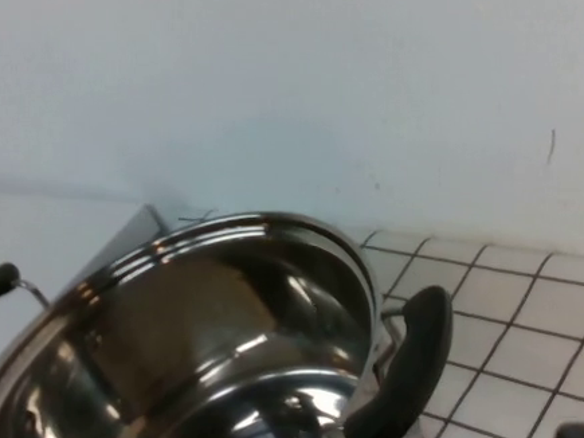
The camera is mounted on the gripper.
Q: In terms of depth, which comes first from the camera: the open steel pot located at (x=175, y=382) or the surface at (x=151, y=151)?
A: the open steel pot located at (x=175, y=382)
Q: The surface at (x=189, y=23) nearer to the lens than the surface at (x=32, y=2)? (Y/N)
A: Y
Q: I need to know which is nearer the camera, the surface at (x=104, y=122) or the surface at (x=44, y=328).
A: Pretty sure it's the surface at (x=44, y=328).
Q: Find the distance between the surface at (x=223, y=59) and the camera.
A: Looks like 61.4 cm.
